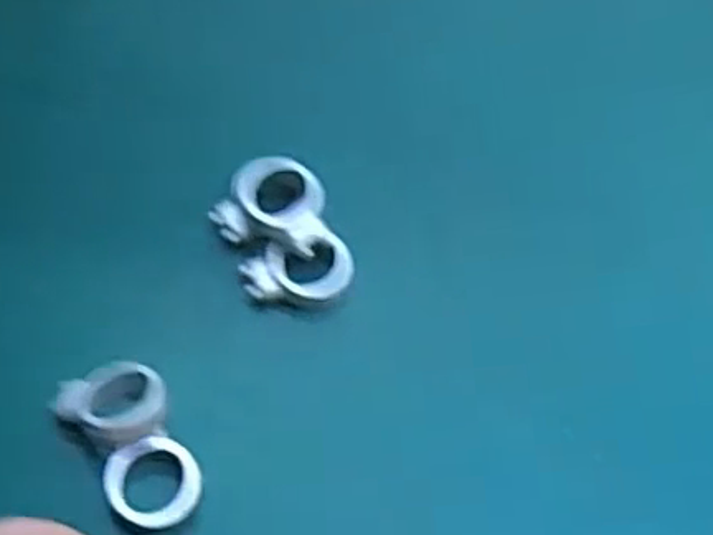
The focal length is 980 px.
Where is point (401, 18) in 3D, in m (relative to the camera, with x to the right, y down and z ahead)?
(0.023, -0.127, 0.498)

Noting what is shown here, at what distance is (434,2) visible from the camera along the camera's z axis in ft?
1.638

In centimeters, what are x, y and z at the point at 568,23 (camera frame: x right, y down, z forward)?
(10.9, -12.5, 50.5)

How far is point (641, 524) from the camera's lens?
1.583 ft

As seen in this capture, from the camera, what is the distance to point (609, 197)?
49.8cm

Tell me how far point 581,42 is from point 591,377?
6.70 inches

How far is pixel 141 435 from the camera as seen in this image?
0.288 metres

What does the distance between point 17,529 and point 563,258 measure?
0.326 meters

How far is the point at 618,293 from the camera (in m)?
0.493

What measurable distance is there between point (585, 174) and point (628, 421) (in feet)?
0.407

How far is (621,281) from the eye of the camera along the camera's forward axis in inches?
19.36

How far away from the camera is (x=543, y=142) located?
1.655 ft

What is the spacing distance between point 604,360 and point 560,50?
15.9 centimetres

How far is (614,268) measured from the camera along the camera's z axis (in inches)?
19.39

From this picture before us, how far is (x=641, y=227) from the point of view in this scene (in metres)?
0.495

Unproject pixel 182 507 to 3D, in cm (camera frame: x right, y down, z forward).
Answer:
(-5.0, 6.9, 28.3)
